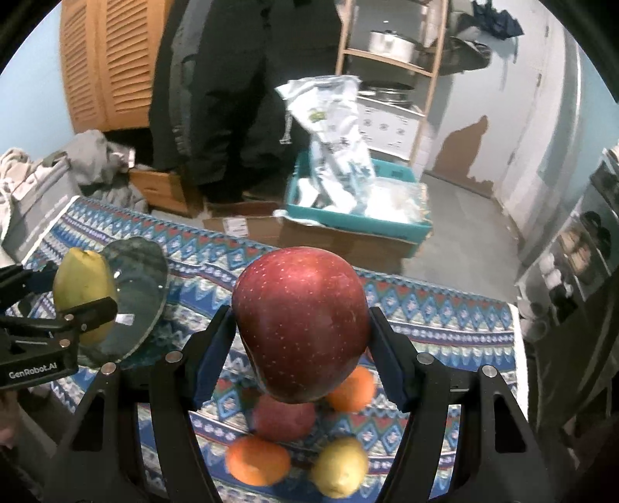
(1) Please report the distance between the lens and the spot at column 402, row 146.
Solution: 66.0 cm
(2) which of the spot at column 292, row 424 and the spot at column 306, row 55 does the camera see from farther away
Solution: the spot at column 306, row 55
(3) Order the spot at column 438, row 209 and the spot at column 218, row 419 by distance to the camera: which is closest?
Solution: the spot at column 218, row 419
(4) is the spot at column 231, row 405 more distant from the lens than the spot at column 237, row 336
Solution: no
